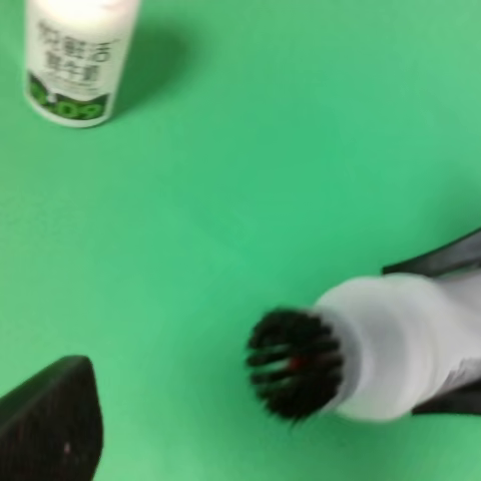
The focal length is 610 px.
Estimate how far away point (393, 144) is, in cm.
49.4
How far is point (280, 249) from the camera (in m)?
0.42
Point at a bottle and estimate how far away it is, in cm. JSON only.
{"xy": [76, 37], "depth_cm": 31.0}
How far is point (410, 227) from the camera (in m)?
0.47
